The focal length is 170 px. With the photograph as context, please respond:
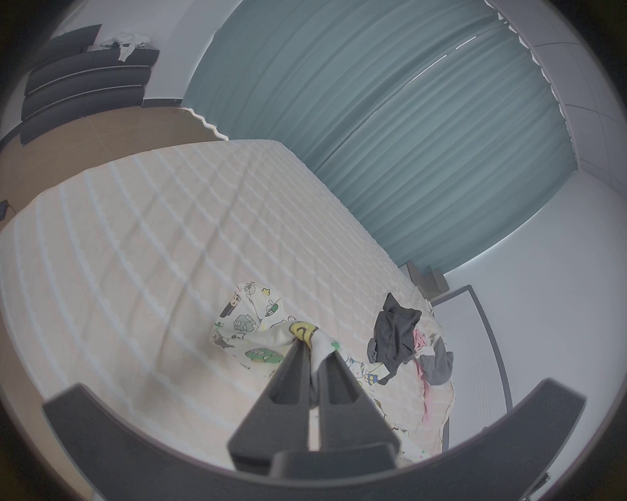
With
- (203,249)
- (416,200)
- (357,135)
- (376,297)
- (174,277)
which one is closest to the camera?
(174,277)

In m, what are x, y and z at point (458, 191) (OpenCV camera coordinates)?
(1.221, -0.495, 1.104)

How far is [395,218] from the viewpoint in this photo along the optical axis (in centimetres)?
140.8

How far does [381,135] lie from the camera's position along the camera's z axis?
41.78 inches

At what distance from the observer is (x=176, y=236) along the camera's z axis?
1.028ft

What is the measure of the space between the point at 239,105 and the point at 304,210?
4.522 feet

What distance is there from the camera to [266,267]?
45.2 cm

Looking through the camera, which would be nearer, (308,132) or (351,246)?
(351,246)

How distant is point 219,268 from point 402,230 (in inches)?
60.18

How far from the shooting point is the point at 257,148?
31.46 inches

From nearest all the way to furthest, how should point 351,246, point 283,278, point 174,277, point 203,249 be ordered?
point 174,277 < point 203,249 < point 283,278 < point 351,246

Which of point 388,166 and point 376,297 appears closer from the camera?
point 376,297

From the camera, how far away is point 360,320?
597 mm

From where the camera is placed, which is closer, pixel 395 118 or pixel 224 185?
pixel 224 185

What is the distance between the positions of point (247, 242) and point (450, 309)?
1.725 metres

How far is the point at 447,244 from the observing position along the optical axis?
1397 millimetres

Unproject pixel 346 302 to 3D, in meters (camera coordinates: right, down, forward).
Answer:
(0.121, 0.194, 0.605)

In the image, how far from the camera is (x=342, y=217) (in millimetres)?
1039

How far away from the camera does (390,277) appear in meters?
1.060

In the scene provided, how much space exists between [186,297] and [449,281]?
6.724 feet

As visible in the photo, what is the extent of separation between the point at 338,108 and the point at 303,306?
4.484 ft

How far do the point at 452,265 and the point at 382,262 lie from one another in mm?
1117

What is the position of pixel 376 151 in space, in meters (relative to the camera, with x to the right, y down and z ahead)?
(0.484, -0.762, 1.143)
